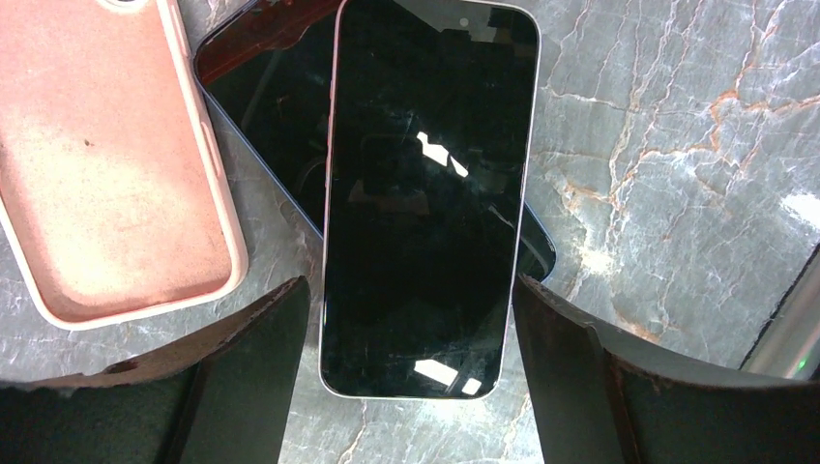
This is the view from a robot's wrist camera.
- Is the phone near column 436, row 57 within a 5 inches straight-line reach from the fingertips of the gripper? Return a boolean.
= True
- In which horizontal direction in the image should the gripper be moved to increase its clearance from the pink case near column 118, row 213?
= right
- Hey, in this wrist-cam shot, is the pink case near column 118, row 213 down or up from the phone?
= down
